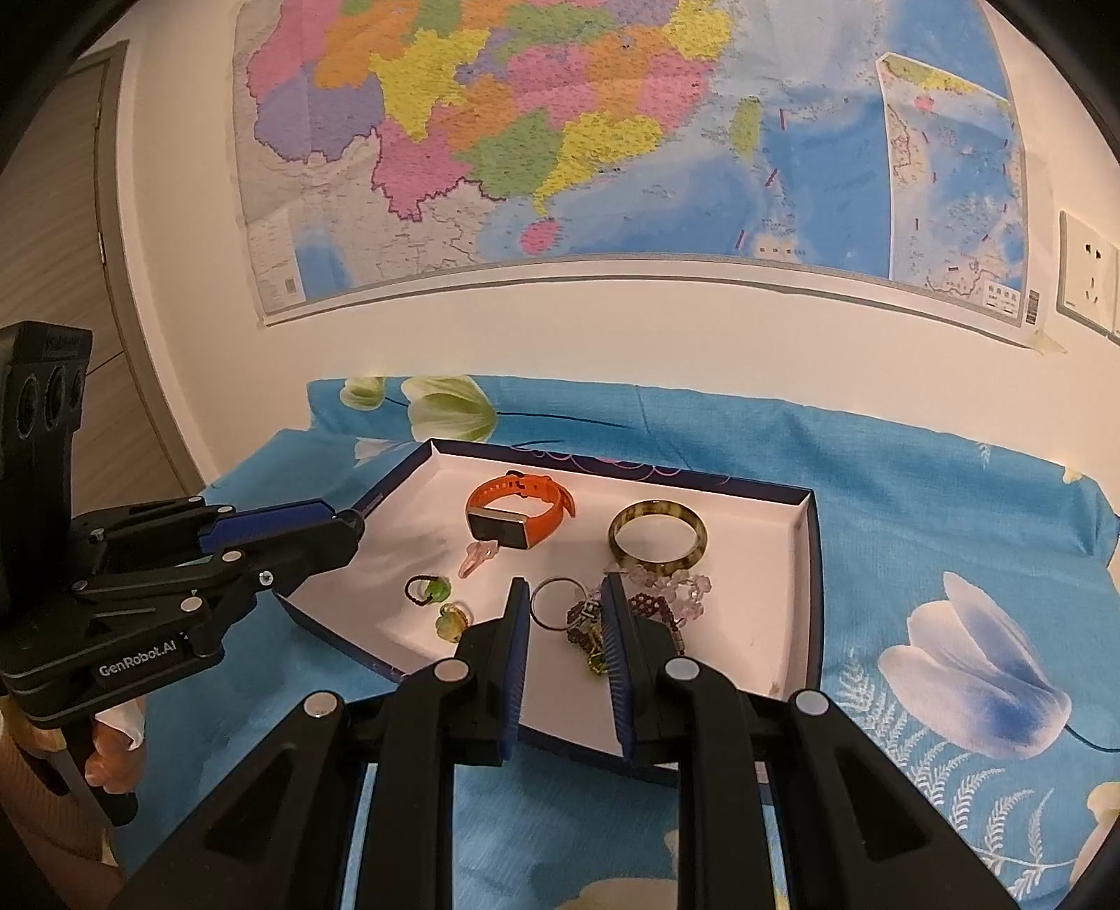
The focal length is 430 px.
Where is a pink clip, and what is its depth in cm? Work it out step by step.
Location: (480, 551)
Opposite edges: (460, 566), (494, 540)
Size in pixels = √((494 − 460)² + (566 − 540)²) = 43 px
Physical size ≈ 2.7 cm
Distance from the camera = focal length × physical size / size in pixels = 430 × 2.7 / 43 = 27.0 cm
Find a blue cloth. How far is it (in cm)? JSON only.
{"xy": [919, 509], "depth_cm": 25.7}
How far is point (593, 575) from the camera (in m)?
0.249
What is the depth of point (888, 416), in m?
0.271
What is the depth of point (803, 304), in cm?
26.1
